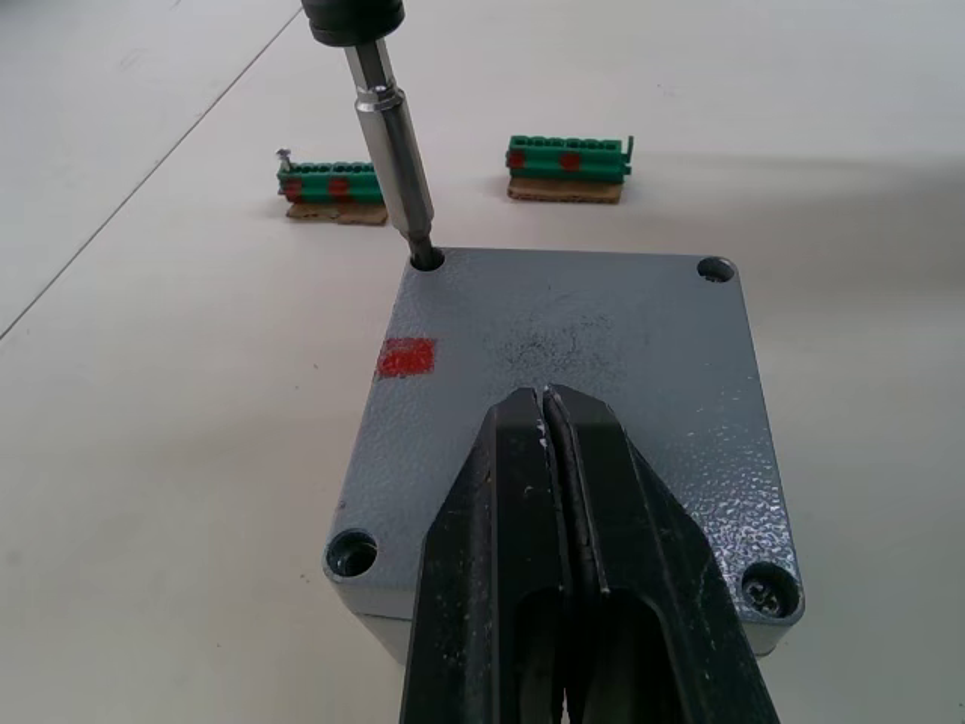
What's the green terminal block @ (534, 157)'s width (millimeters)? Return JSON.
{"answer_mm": 14}

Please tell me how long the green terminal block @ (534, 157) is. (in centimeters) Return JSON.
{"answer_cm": 4.4}

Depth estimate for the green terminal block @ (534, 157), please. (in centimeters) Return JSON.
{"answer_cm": 21.5}

